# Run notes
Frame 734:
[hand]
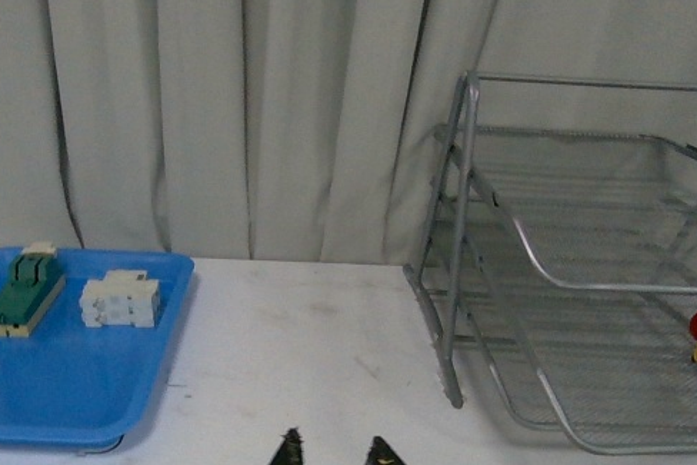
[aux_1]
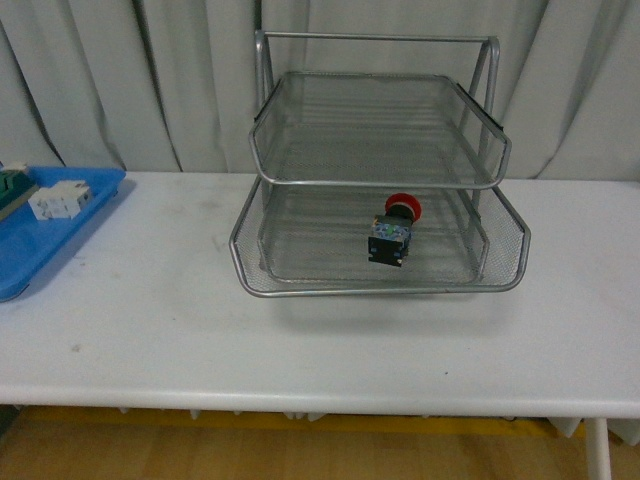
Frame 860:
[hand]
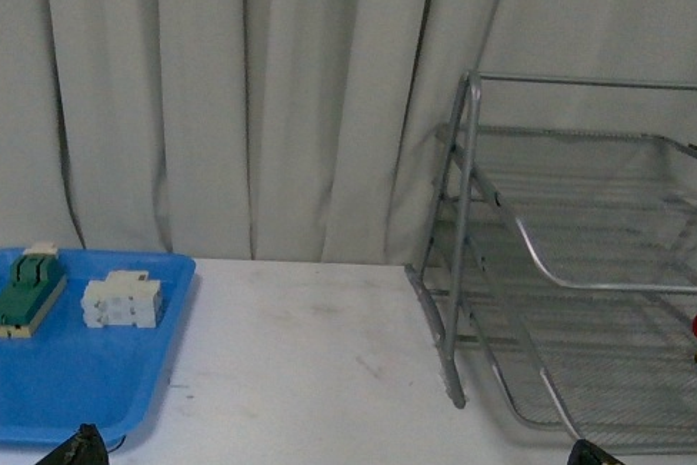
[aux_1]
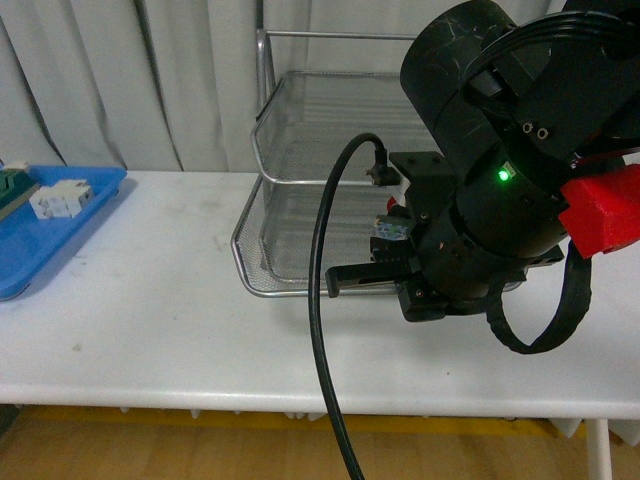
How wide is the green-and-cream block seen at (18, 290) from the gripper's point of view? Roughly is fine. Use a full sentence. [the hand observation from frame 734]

The width across the green-and-cream block seen at (18, 290) works out to 5 centimetres.

